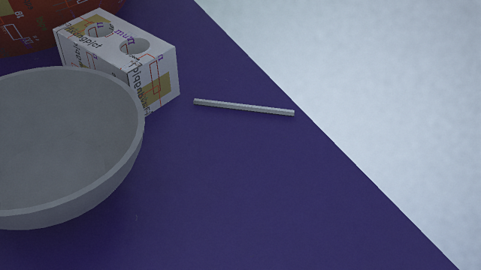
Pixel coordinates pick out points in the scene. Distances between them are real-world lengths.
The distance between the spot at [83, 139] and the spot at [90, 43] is 0.055 m.
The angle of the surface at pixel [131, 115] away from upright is 18 degrees.
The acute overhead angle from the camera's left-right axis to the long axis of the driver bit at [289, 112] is 11 degrees.
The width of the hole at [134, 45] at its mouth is 0.017 m.
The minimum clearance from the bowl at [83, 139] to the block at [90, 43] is 0.007 m.
